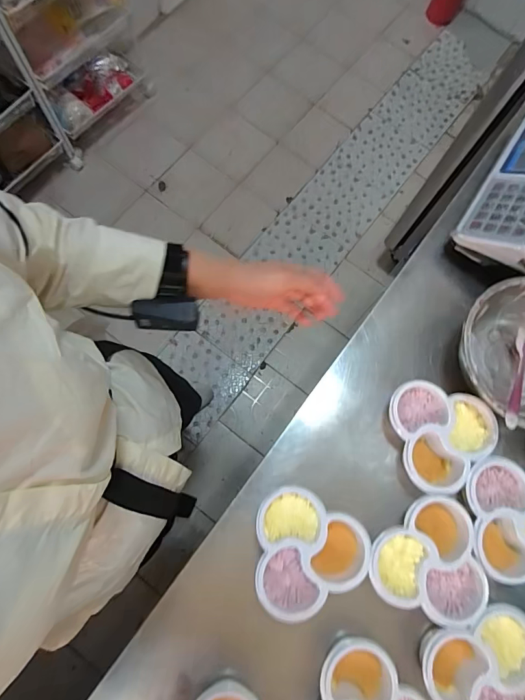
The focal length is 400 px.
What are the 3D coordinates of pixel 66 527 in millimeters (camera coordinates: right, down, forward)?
(-130, 118, 263)

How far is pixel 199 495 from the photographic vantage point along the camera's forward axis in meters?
1.23

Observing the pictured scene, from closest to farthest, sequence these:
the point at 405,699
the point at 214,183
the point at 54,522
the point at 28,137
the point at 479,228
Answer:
the point at 54,522
the point at 405,699
the point at 479,228
the point at 28,137
the point at 214,183

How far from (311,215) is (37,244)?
1.29 metres

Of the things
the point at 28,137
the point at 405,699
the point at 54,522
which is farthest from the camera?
the point at 28,137

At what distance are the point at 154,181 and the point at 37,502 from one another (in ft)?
4.75

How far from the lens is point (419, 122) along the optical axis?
1629mm

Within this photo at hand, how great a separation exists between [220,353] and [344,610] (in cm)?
91.9

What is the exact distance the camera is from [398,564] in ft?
1.59

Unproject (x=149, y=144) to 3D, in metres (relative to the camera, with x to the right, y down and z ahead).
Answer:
(-0.433, -0.789, 1.525)

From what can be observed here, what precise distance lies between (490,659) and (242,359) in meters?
1.01

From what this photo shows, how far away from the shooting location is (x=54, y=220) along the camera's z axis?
38.3 cm

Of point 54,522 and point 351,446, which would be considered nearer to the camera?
point 54,522

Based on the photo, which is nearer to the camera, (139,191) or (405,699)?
(405,699)

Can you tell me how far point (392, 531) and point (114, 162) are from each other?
5.040ft

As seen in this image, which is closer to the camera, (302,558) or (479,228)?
(302,558)

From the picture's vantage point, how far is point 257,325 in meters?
1.37

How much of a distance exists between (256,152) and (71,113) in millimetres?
651

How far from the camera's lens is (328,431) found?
562 mm

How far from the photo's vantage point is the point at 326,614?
1.780 ft

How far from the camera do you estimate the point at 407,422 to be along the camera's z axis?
53.5cm

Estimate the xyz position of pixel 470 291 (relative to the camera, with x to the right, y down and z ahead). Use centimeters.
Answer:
(32.7, -9.2, 62.5)

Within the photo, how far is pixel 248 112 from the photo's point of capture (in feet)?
5.28
